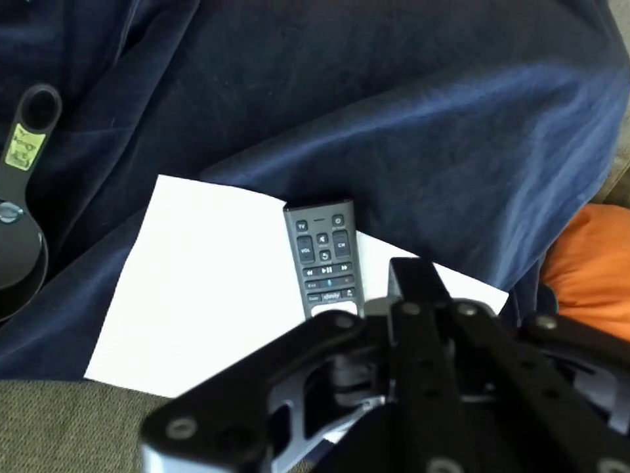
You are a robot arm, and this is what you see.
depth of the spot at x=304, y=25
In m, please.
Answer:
0.352 metres.
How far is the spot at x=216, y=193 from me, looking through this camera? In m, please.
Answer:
0.347 metres.
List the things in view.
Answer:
Remote control, white paper, dark blue cloth, dark scoop-like object, orange fabric, black gripper
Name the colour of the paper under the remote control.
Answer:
White
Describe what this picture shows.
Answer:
A black gripper reaches over a remote control lying on white paper on a dark blue cloth, with a dark scoop-like object at the left and something orange at the right.
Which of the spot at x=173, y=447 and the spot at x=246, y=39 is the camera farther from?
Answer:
The spot at x=246, y=39.
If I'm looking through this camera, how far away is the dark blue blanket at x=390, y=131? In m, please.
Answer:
0.362 metres.
